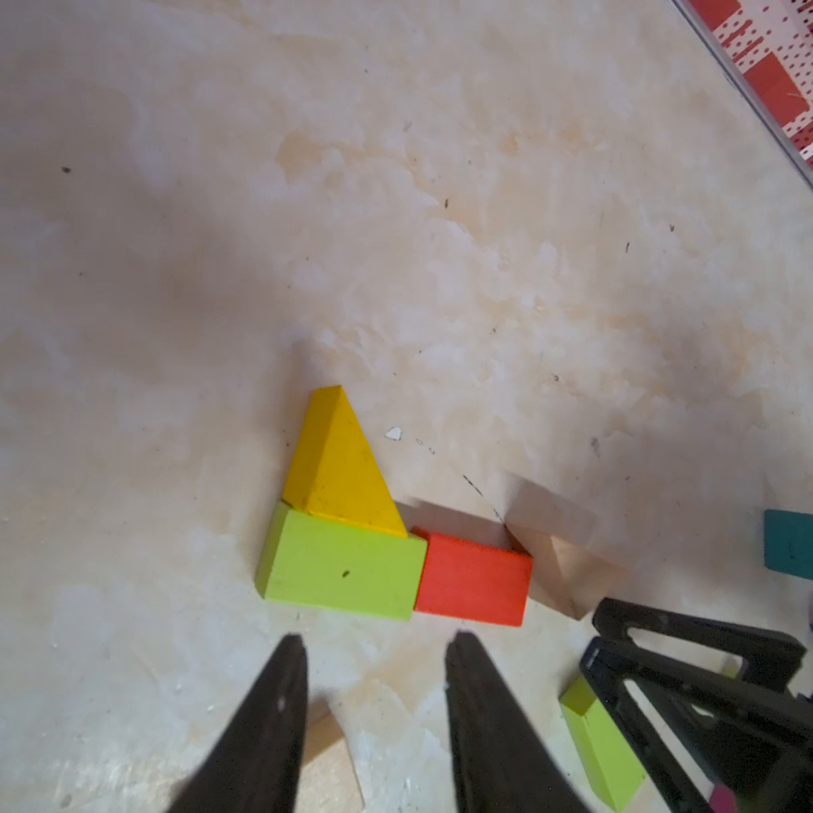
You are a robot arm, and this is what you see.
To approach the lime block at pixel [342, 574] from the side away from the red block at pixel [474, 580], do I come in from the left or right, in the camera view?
left
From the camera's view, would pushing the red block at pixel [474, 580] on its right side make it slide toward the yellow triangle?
yes
